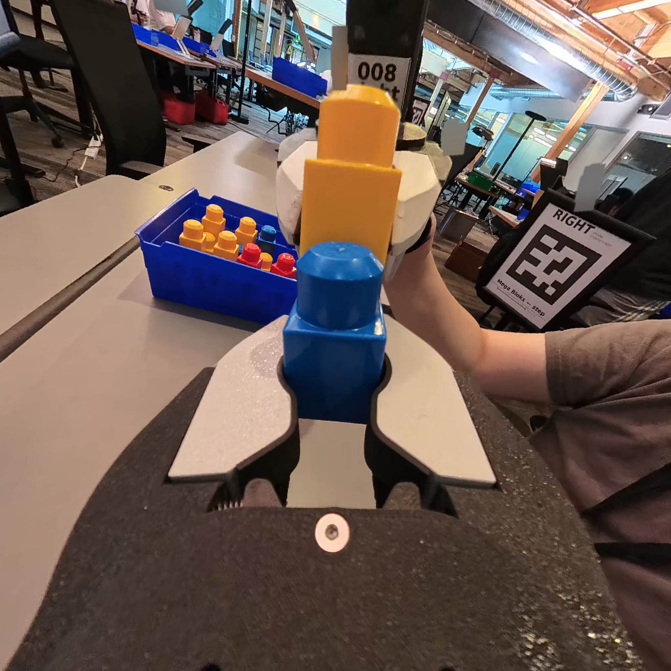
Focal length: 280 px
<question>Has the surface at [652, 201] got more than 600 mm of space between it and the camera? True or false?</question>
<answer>true</answer>
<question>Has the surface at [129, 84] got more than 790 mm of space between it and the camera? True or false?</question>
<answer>true</answer>
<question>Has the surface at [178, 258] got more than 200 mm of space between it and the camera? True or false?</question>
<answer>true</answer>
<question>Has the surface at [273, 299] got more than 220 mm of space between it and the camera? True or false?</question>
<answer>true</answer>
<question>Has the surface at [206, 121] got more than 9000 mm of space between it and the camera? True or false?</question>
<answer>false</answer>
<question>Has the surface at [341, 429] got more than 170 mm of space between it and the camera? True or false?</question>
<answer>true</answer>
